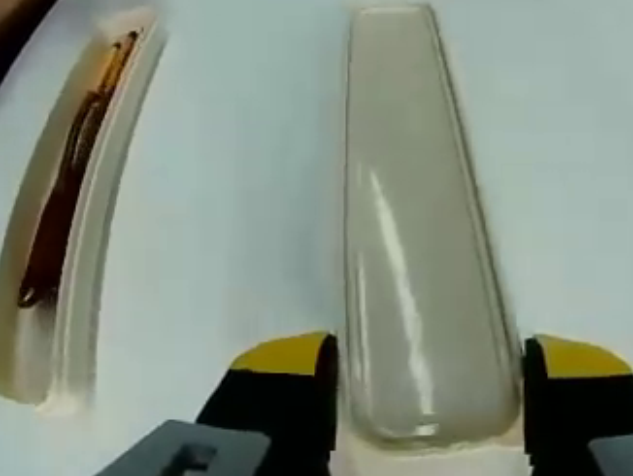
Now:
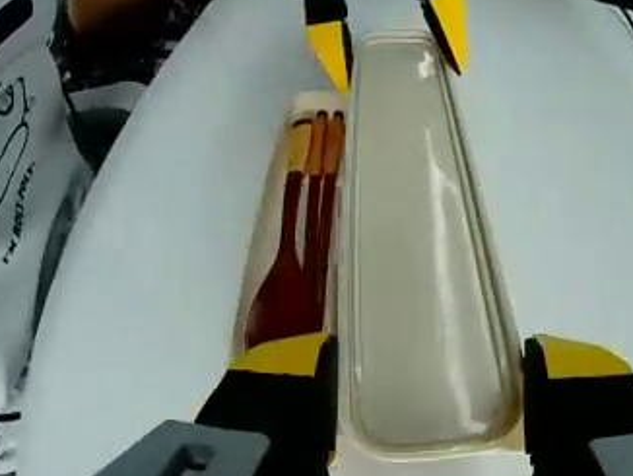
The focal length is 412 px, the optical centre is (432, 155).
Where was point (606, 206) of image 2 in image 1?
[457, 57]
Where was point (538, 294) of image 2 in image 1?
[336, 172]
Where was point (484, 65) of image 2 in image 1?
out of view
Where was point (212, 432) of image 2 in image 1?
on the gripper
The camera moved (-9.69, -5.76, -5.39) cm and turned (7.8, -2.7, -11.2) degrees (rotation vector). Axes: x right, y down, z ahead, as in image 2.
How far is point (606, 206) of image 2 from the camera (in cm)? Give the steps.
Same point in image 1: (457, 57)
Lens distortion: too large to triangulate
Depth ≈ 28.4 cm
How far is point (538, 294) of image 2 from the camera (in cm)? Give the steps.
Same point in image 1: (336, 172)
Lens distortion: too large to triangulate
Depth ≈ 22.3 cm
